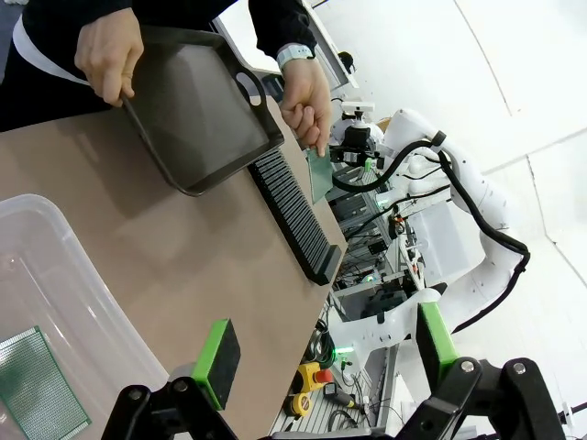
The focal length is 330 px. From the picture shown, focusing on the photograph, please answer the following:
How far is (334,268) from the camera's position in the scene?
91.9cm

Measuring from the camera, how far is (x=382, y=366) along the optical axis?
55.72 inches

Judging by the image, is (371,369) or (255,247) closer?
(255,247)

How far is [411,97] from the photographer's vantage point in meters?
3.72

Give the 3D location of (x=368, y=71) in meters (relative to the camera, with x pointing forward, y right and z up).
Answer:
(3.742, 0.923, 1.884)

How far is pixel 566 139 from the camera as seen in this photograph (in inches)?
125.50

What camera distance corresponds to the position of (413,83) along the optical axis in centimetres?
364.0

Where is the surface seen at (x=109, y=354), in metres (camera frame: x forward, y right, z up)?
(0.293, -0.192, -0.135)

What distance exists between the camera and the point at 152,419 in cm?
8.7

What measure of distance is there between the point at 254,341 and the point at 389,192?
243.2 centimetres

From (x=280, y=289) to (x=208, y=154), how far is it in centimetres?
33.1

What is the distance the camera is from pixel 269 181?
0.80m

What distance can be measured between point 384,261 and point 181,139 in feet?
8.84

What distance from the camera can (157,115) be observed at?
0.45 metres

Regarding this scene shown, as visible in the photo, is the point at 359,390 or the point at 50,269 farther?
the point at 359,390

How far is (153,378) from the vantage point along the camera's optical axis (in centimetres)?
28.4

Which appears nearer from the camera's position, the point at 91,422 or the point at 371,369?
the point at 91,422

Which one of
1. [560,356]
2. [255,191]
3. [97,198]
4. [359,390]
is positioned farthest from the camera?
[560,356]

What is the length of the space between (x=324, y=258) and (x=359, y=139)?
0.34 meters

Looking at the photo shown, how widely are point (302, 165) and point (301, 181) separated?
87 millimetres

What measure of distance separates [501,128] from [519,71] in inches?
31.70

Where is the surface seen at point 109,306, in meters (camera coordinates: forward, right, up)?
(0.264, -0.166, -0.074)

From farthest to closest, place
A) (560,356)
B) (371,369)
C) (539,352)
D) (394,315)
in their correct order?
(539,352)
(560,356)
(371,369)
(394,315)
